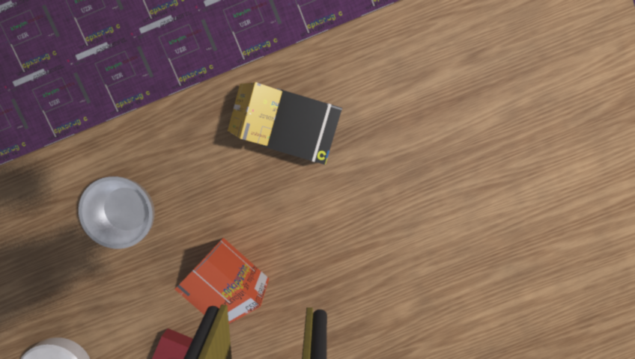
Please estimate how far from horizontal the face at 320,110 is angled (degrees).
About 0 deg.
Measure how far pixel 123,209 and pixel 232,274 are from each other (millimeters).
About 177 millimeters.
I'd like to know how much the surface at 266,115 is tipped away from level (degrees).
About 23 deg.
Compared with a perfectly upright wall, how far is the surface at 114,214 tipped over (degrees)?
About 90 deg.
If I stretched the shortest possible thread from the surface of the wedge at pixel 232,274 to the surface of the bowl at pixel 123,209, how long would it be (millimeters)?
About 72 millimeters.
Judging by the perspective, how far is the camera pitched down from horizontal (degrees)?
About 83 deg.
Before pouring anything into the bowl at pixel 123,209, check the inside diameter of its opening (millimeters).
About 82 millimeters.
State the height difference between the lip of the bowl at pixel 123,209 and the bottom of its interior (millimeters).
About 25 millimeters.
